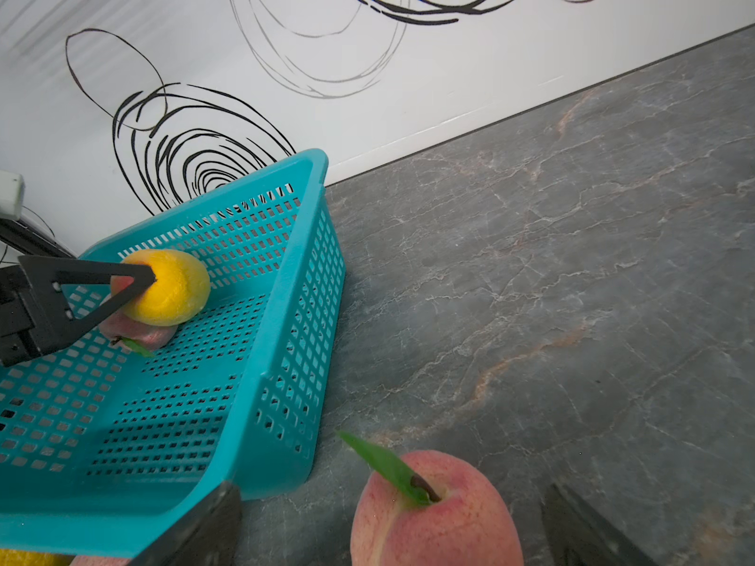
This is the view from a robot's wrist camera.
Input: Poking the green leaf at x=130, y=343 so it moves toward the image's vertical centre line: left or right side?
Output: left
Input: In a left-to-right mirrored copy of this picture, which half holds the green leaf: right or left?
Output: right
